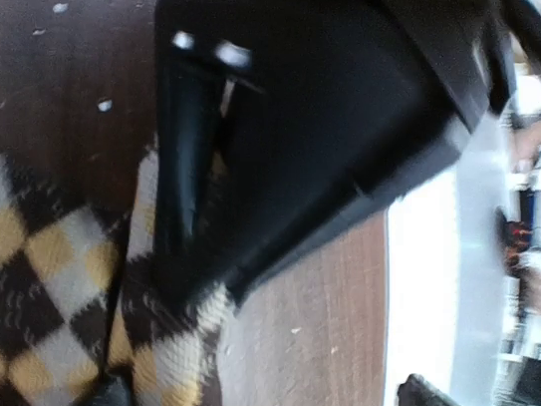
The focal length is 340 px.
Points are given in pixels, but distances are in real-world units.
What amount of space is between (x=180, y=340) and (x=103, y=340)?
0.028 metres

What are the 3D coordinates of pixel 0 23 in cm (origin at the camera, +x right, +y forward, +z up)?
(-8.4, 7.2, 5.9)

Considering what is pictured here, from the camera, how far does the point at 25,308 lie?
2.82 inches

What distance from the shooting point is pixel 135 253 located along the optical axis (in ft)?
0.283

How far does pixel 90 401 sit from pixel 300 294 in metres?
0.102

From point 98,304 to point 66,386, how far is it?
0.093 feet

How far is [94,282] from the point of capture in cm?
8.3

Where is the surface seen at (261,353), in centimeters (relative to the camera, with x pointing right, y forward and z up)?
(-0.4, 13.2, -6.4)

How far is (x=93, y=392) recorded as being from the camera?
0.075 metres

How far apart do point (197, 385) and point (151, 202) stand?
0.051 m

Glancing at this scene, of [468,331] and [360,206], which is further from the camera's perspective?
[468,331]

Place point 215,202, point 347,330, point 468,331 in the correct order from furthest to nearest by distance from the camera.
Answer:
point 468,331 > point 347,330 > point 215,202

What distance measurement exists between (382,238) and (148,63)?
0.163 m

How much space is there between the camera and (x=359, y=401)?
0.179 metres

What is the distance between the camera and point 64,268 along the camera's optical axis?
0.260 feet

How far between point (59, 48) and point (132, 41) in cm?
2.7

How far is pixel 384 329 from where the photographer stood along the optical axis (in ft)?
0.653

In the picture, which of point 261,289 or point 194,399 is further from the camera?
point 261,289

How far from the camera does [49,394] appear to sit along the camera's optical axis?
72 millimetres

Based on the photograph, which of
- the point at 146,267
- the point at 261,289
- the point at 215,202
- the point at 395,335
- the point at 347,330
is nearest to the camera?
the point at 215,202

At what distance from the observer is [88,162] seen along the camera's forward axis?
0.305 ft

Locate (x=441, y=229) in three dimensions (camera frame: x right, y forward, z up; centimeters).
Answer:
(14.9, 26.6, -2.2)

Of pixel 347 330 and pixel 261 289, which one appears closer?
pixel 261 289
